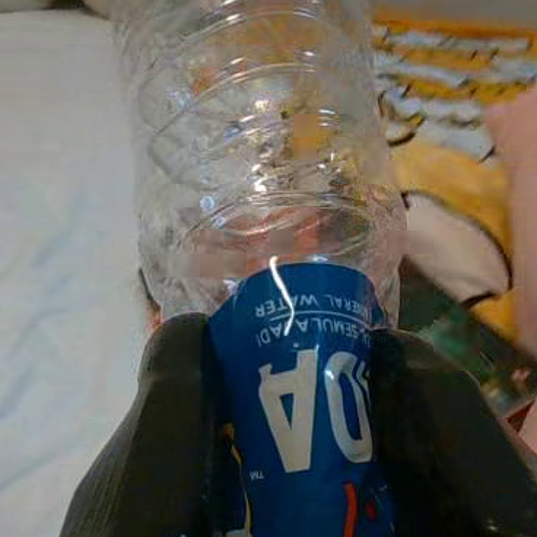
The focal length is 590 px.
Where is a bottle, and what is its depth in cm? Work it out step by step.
Position in the image: (270, 205)
Edges: (163, 312), (398, 285)
Apparent size = √((398 − 163)² + (312 − 285)²) = 237 px
Physical size ≈ 4.5 cm
Depth = focal length × physical size / apparent size = 590 × 4.5 / 237 = 11.2 cm
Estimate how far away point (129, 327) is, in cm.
31.8
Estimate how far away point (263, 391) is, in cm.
8.3
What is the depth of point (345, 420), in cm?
8.0
